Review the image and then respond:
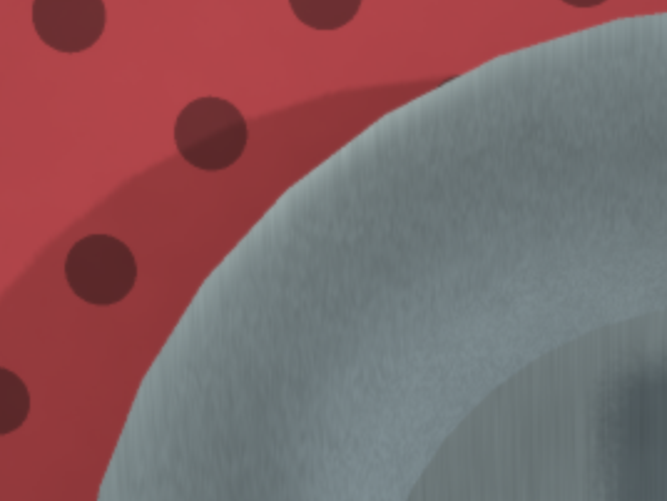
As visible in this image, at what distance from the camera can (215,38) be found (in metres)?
0.125

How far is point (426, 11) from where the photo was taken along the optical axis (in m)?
0.123

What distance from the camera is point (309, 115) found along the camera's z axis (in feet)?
0.411

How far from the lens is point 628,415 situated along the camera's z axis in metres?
0.122

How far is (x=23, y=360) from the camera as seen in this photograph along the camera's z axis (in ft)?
0.434

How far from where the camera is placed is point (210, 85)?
126 millimetres
